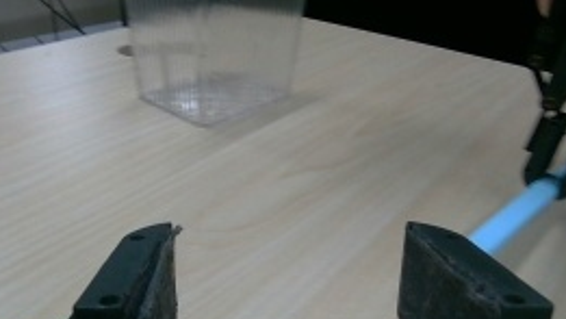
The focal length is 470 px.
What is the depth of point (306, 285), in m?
0.211
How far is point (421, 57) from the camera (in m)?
0.505
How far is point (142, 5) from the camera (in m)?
0.316
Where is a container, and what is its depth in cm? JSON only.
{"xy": [211, 11], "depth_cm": 28.7}
